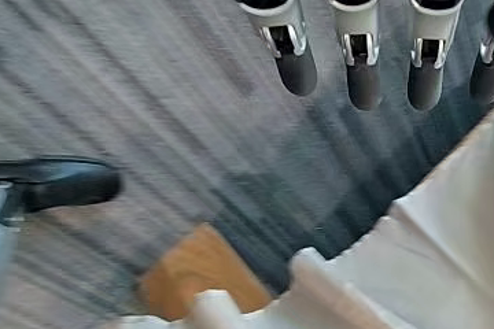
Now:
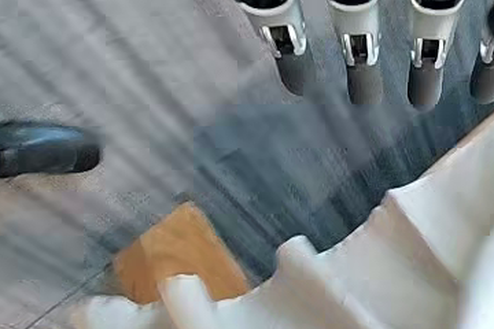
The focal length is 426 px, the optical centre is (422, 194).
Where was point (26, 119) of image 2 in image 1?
[52, 156]
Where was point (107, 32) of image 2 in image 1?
[120, 72]
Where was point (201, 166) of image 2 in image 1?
[213, 188]
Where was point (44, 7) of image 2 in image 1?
[61, 54]
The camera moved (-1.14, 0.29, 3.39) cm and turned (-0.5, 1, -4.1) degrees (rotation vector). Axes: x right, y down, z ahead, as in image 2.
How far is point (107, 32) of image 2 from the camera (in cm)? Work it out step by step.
Same point in image 1: (120, 72)
Lens distortion: small
Without the rotation = (120, 72) rotated by (0.5, -1, 4.1) degrees = (118, 45)
Parallax in y = 45 - 32 = 13 px
Pixels from centre = 45 - 194 = -149 px
Depth = (focal length * move down - pixels from centre * move ahead) / parallax = (426 * 0.29 - (-149) * 3.39) / 13 = (123.54 - (-505.11)) / 13 = 628.65 / 13 = 48.4 cm
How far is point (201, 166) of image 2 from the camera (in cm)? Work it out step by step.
Same point in image 1: (213, 188)
Lens distortion: small
Without the rotation = (213, 188) rotated by (0.5, -1, 4.1) degrees = (205, 169)
Parallax in x = 205 - 201 = 4 px, too small to triangulate
Depth by eye ≈ 61.2 cm
